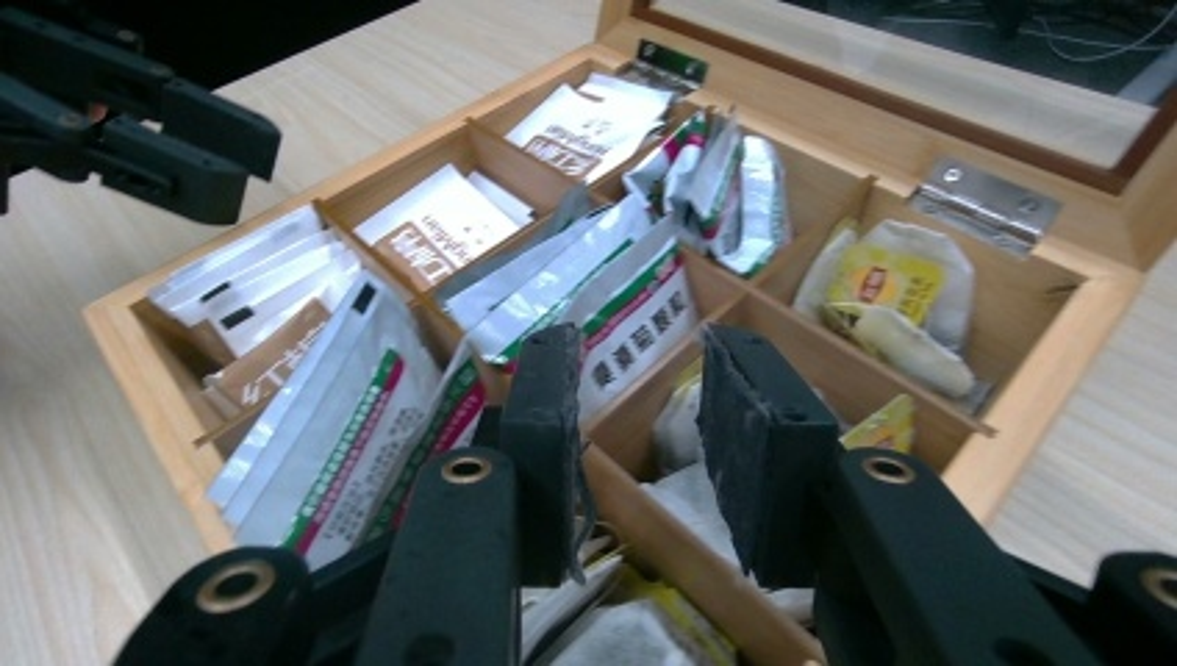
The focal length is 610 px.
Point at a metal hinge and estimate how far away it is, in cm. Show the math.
Position in the image: (967, 198)
Edge pixels: (972, 232), (996, 176)
Size in pixels = √((996 − 972)² + (232 − 176)²) = 61 px
Real size ≈ 2.0 cm
Distance = focal length × real size ÷ size in pixels = 610 × 2.0 ÷ 61 = 20.0 cm
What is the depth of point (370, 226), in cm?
23.3
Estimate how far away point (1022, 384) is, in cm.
15.1
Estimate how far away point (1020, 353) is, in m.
0.198
